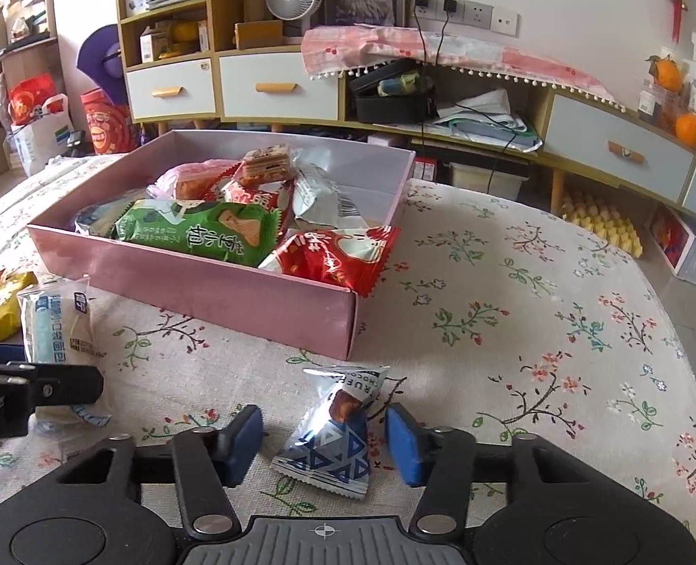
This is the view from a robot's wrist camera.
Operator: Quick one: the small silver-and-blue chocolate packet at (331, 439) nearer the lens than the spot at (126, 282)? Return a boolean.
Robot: true
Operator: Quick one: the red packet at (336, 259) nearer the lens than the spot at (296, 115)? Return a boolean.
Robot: true
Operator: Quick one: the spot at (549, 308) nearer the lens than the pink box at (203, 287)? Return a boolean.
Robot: false
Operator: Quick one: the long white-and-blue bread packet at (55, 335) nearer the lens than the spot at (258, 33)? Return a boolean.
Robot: true
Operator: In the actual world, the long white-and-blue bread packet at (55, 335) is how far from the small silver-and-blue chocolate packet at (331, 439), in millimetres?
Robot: It's about 143 mm.
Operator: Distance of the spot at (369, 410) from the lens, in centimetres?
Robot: Estimated at 16.2 cm.
